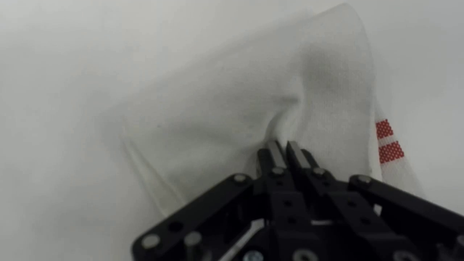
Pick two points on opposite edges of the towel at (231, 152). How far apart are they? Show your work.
True size ≈ 15.8 cm
Endpoints: (144, 184), (375, 101)
Apparent size = sqrt((375 - 144)^2 + (184 - 101)^2) = 245 px
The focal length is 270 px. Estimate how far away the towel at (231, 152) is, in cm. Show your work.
Distance = focal length * true size / apparent size = 270 * 15.8 / 245 = 17.4 cm
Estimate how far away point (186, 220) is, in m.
0.093
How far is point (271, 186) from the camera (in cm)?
11.7
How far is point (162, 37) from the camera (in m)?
0.179
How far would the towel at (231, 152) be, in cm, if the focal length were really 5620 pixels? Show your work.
Distance = focal length * true size / apparent size = 5620 * 15.8 / 245 = 362.4 cm
